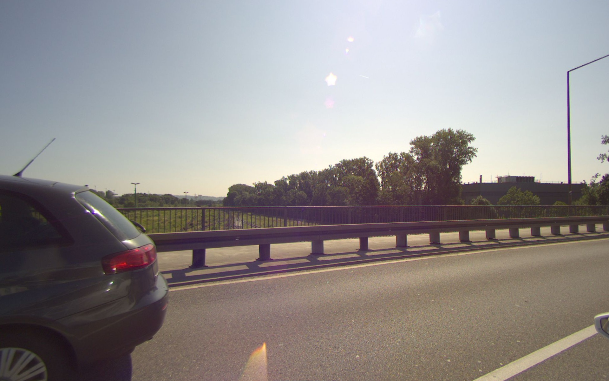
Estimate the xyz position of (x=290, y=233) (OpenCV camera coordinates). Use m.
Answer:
(-0.35, 0.83, 6.55)

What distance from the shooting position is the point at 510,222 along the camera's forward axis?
1041cm

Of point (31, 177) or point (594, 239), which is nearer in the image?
point (31, 177)

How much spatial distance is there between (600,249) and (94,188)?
11827 millimetres

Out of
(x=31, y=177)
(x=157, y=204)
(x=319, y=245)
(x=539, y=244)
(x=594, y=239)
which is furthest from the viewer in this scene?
(x=594, y=239)

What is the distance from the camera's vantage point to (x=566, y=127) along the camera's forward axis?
18.0 metres

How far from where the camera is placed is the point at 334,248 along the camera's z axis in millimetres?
7546

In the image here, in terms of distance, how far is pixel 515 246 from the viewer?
8836 mm

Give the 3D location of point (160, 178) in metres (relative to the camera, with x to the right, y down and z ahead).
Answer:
(-1.43, -0.13, 3.05)

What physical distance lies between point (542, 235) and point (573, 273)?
19.7ft

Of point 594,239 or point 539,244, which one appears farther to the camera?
point 594,239

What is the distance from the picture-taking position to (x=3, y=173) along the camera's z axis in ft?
6.80

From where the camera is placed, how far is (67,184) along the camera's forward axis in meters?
2.19

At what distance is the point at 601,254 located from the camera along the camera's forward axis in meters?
7.79

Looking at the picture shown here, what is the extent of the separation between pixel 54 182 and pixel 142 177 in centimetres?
58

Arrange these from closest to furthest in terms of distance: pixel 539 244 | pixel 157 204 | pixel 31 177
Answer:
pixel 31 177, pixel 157 204, pixel 539 244

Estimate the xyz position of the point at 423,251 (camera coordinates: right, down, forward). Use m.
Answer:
(2.88, 1.39, 7.71)

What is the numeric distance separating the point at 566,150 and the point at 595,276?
16.1m

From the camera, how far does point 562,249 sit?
8669 millimetres

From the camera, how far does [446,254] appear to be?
755 cm

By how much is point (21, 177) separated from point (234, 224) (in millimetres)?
1482

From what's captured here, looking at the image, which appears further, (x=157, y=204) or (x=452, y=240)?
(x=452, y=240)

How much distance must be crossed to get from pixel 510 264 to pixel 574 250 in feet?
11.4
